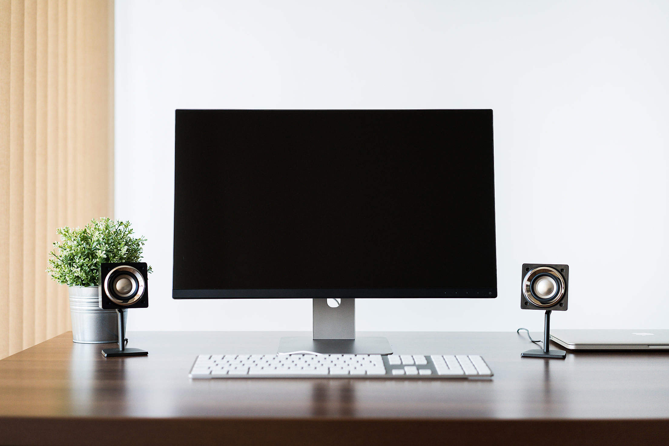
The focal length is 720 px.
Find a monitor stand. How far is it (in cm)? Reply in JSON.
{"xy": [336, 332], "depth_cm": 125.8}
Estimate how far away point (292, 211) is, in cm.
122.1
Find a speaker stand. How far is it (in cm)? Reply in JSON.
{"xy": [122, 342], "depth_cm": 118.8}
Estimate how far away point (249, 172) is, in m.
1.226
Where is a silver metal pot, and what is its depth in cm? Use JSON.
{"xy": [92, 318], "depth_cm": 125.9}
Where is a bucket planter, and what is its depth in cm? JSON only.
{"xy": [85, 274], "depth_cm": 125.6}
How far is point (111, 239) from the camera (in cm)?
127.9
